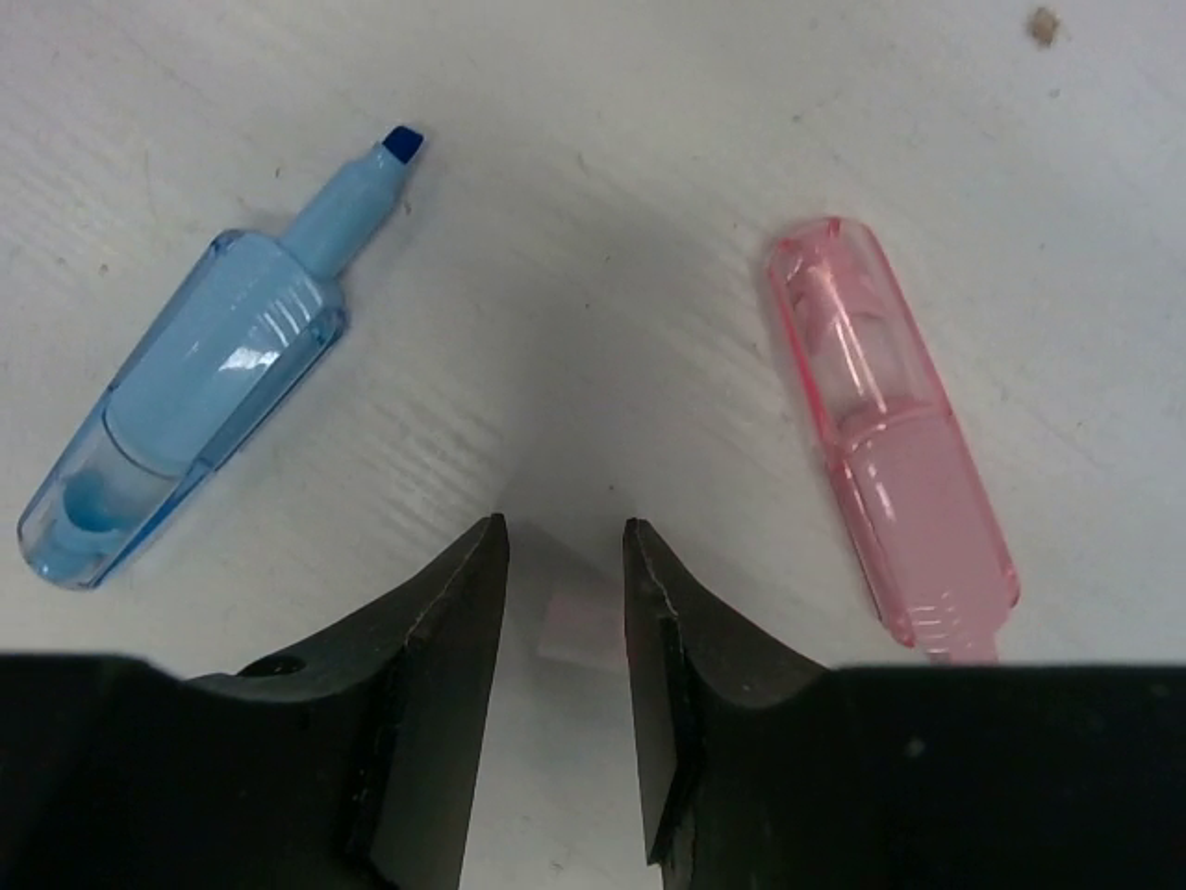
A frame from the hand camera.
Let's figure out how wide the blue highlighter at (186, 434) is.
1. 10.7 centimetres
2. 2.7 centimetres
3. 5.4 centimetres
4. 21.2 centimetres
2
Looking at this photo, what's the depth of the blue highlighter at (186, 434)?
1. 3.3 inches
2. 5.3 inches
2
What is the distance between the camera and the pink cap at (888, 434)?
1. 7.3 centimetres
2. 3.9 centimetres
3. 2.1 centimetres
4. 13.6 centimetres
4
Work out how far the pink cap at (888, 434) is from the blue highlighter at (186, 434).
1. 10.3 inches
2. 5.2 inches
2
